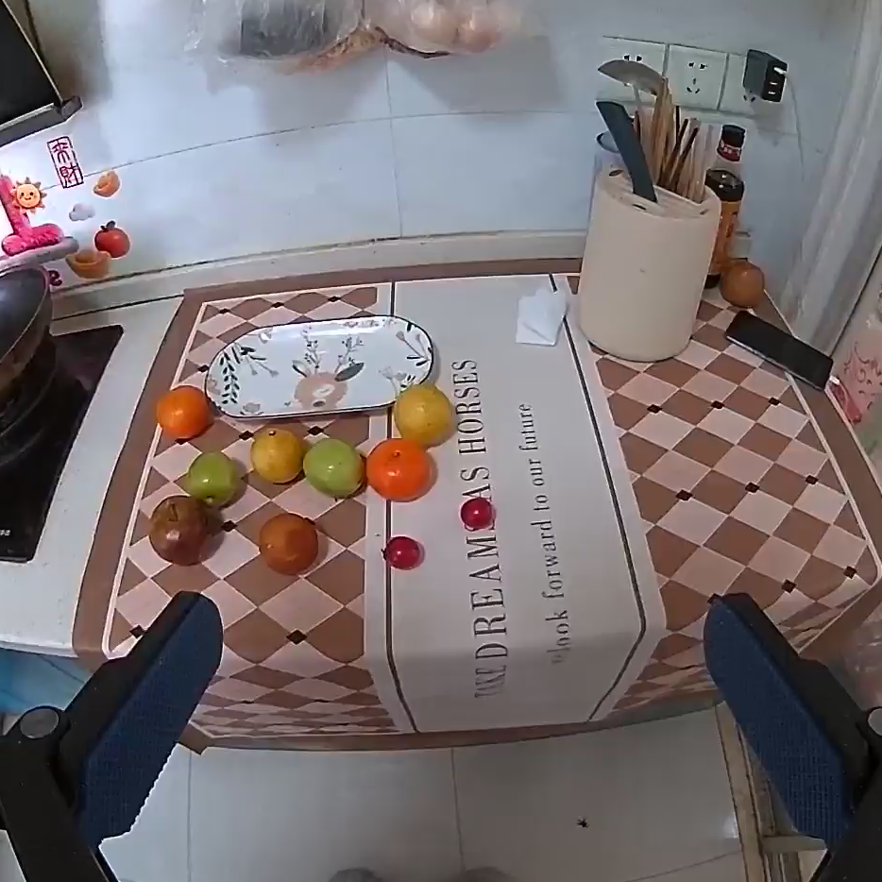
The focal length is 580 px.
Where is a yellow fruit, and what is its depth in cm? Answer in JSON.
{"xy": [426, 416], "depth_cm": 58.5}
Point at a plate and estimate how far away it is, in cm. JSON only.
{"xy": [336, 365], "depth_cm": 69.0}
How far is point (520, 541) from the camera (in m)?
0.541
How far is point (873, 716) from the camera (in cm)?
6.3
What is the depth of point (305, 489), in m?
0.584
